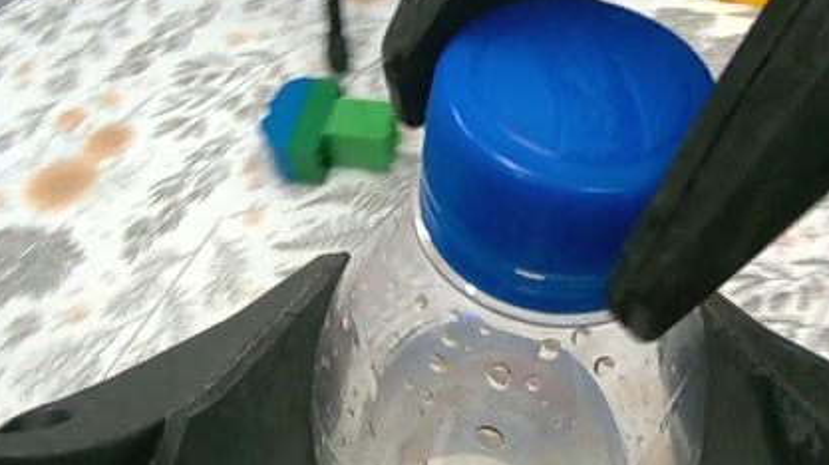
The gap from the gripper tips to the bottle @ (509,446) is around 5.5 centimetres.
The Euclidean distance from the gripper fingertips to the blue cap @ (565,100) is 7.9 centimetres.
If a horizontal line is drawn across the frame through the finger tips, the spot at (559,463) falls below it.
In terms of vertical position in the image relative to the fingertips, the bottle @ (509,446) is further down.
